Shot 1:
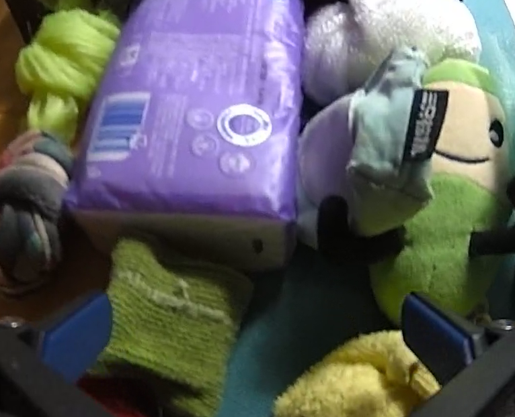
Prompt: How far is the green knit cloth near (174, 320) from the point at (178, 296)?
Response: 1.1cm

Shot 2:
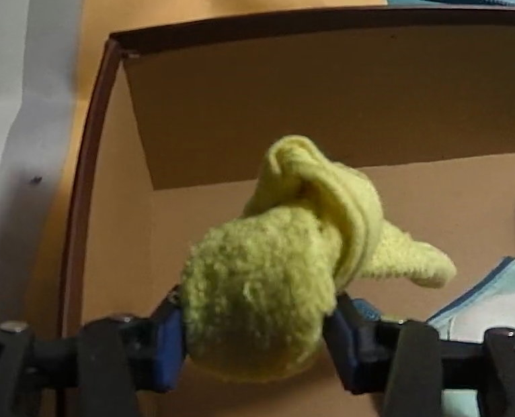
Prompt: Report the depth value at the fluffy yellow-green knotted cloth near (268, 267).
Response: 11.6cm

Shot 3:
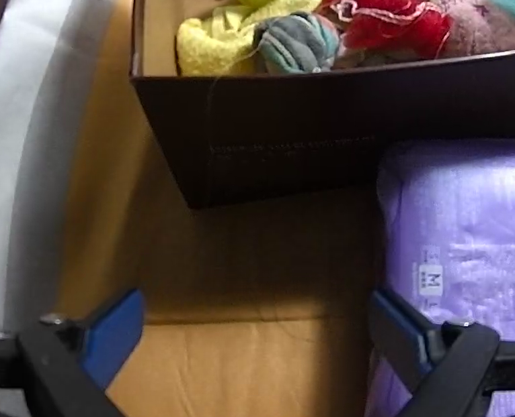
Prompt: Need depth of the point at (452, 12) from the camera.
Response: 25.8cm

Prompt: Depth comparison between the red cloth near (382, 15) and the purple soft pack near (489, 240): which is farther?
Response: the red cloth

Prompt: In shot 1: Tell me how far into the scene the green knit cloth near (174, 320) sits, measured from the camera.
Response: 20.3cm

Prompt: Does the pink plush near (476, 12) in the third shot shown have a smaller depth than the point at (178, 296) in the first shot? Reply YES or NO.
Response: NO

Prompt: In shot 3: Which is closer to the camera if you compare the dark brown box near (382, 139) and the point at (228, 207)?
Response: the dark brown box near (382, 139)

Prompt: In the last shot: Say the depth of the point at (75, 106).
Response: 35.3cm

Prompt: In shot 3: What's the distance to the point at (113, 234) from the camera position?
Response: 29.2cm

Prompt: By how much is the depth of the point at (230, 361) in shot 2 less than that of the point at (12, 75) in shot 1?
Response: 20.3cm

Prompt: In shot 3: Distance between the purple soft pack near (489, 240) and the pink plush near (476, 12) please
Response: 14.0cm

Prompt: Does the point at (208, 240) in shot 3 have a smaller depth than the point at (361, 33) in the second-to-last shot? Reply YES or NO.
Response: NO

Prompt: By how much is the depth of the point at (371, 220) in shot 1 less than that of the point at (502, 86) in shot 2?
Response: 6.9cm

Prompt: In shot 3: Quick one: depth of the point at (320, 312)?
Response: 25.3cm

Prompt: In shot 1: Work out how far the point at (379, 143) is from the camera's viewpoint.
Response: 17.4cm

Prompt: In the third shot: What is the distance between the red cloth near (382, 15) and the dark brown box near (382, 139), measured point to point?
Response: 8.4cm

